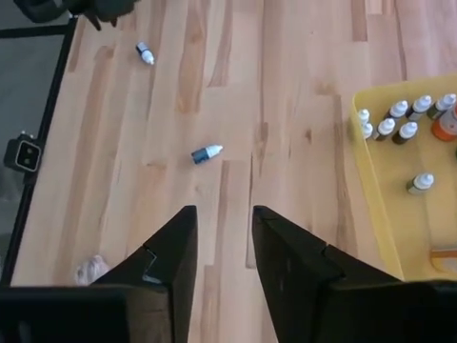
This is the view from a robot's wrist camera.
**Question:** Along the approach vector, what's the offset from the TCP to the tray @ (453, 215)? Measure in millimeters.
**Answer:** 254

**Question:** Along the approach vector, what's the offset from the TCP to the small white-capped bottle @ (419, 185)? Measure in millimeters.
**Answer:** 258

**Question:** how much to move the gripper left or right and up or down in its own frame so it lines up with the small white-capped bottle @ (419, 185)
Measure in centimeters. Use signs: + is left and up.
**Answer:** (-26, -10)

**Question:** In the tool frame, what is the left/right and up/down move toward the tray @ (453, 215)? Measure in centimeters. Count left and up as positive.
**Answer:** (-31, -14)

